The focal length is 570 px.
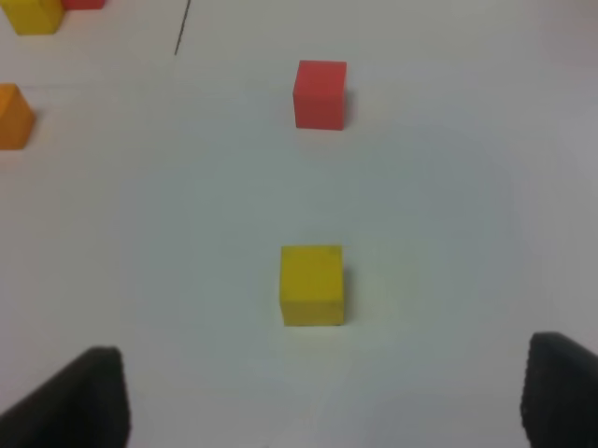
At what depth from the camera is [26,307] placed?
1.305ft

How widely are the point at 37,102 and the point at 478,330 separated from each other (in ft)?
1.40

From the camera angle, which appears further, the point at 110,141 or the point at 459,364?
the point at 110,141

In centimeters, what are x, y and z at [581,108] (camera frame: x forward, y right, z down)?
(48.9, 23.9, -9.9)

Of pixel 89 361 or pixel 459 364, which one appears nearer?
pixel 89 361

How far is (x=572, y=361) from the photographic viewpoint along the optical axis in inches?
3.98

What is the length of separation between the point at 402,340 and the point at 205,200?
0.19m

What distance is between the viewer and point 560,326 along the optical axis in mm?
373

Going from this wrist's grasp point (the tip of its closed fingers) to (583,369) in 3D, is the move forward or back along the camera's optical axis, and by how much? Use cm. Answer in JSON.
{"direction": "back", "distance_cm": 2.2}

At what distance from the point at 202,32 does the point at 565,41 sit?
0.35 meters

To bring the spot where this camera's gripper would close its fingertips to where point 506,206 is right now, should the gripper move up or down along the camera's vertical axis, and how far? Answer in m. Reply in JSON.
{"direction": "up", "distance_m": 0.044}

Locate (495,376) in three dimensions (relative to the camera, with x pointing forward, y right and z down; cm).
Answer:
(35.6, 12.0, 9.4)

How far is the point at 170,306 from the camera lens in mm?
394

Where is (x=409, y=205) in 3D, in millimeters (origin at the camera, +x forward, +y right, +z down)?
(436, 83, -15)

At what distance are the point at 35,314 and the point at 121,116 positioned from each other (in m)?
0.20

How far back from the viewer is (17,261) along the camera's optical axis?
42.1 cm

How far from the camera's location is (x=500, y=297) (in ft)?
1.27

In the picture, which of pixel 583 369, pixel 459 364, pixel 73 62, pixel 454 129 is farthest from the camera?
pixel 73 62

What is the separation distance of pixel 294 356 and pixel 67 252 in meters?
0.19

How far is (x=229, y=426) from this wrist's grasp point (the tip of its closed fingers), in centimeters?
24.6

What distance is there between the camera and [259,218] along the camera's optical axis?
0.43m

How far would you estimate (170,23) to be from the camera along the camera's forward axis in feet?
1.92

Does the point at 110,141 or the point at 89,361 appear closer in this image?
the point at 89,361

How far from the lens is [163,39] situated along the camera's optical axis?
57.1cm

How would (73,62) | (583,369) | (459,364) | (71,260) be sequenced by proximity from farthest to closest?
1. (73,62)
2. (71,260)
3. (459,364)
4. (583,369)

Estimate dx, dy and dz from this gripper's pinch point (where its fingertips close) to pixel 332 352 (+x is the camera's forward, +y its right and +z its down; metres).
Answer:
(0.249, 0.018, 0.053)

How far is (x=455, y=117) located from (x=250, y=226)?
0.667 feet
